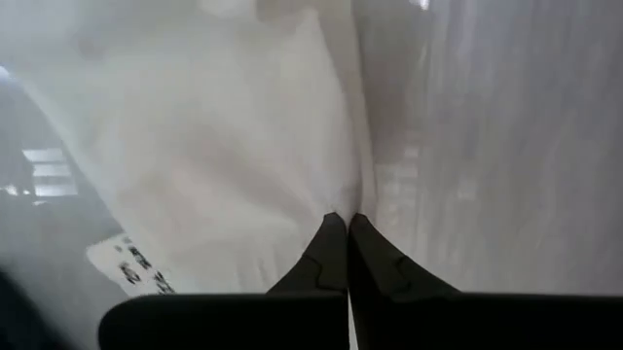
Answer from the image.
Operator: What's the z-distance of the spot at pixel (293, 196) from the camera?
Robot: 5.9 inches or so.
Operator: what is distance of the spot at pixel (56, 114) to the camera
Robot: The depth is 6.1 inches.
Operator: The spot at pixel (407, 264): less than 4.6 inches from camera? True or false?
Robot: True
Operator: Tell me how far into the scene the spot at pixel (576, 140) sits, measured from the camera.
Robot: 5.2 inches.
